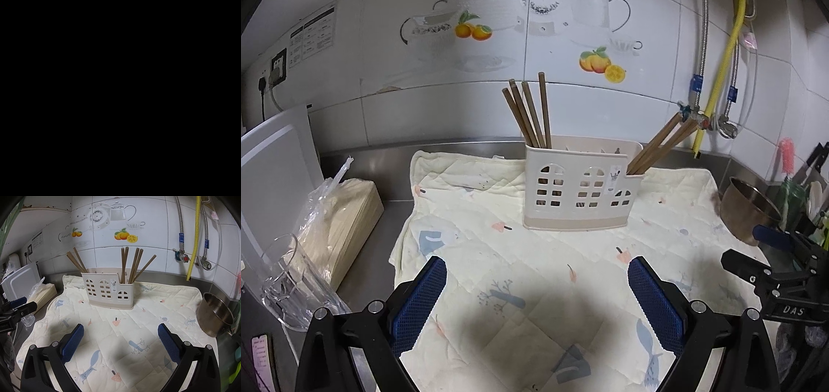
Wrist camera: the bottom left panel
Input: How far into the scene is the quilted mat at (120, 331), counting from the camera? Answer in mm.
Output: 268 mm
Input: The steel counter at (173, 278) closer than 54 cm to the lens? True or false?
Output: true
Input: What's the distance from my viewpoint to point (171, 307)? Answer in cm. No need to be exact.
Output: 34 cm
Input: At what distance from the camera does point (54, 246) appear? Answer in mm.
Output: 388 mm
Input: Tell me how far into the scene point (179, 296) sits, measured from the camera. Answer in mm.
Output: 370 mm
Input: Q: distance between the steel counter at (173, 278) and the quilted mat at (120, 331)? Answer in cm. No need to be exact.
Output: 32 cm
